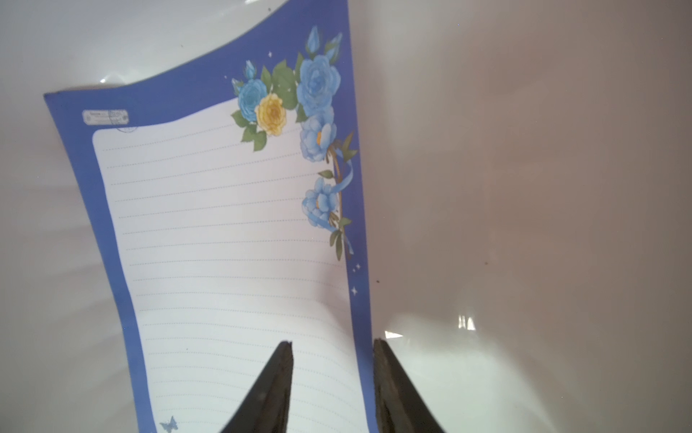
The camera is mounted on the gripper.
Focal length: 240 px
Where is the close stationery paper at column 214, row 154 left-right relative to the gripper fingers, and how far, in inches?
2.5 in to the left
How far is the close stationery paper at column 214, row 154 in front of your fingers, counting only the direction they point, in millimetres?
61 mm
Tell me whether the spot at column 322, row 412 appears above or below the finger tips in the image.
below
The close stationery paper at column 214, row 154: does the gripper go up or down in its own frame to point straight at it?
up
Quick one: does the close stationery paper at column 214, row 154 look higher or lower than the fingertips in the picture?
higher
